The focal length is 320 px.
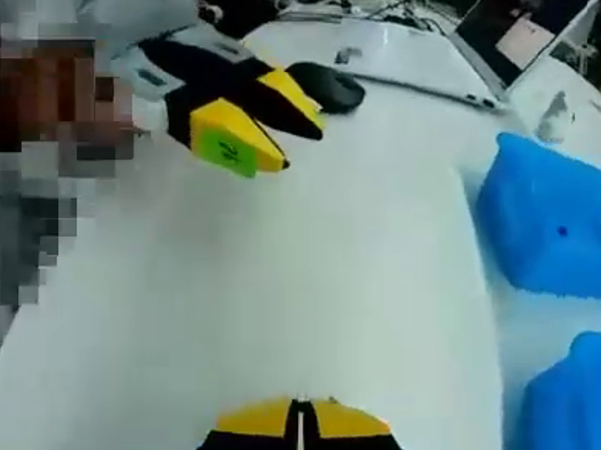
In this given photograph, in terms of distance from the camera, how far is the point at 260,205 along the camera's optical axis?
0.23m

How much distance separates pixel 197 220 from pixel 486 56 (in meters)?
0.50

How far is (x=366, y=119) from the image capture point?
1.036ft

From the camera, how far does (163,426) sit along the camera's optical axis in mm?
125

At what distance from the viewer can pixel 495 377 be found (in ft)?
0.48

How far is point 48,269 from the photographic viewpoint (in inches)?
7.09

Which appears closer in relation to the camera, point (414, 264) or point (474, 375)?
point (474, 375)

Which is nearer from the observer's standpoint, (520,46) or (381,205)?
(381,205)

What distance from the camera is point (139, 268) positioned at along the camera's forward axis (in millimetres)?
187

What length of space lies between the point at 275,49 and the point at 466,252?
0.41 metres

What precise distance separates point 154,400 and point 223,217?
0.13 metres

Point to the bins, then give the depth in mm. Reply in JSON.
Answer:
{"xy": [561, 217], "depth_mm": 245}

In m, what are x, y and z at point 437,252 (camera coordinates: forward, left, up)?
(0.205, -0.093, -0.018)

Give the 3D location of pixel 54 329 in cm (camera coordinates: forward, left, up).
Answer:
(15.2, 15.4, -6.2)

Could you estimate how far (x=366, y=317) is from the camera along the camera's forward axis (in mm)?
173

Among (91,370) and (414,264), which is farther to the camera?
(414,264)

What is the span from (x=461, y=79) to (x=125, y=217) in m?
0.47

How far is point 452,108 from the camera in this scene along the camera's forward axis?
1.177 ft
